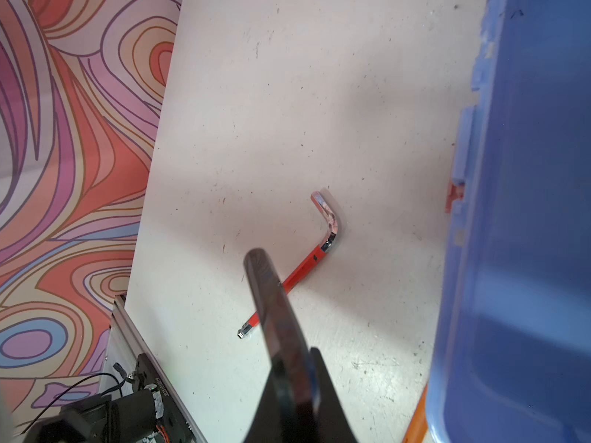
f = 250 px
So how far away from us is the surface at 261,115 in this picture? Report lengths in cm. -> 32.3 cm
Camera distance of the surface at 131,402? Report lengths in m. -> 0.371 m
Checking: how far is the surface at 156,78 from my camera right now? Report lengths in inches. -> 22.7 in
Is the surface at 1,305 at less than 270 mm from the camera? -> no
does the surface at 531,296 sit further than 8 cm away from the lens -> yes
